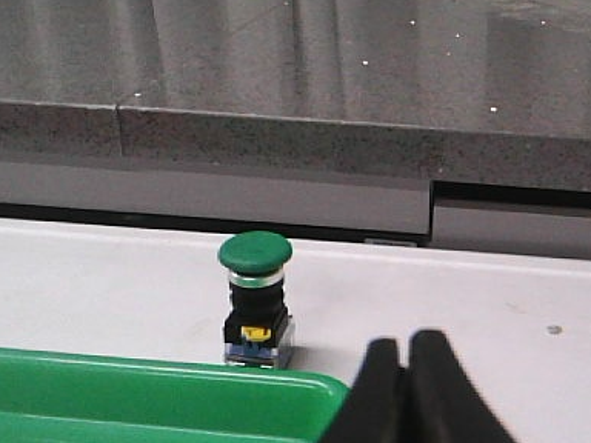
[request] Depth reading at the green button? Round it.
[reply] 0.40 m.
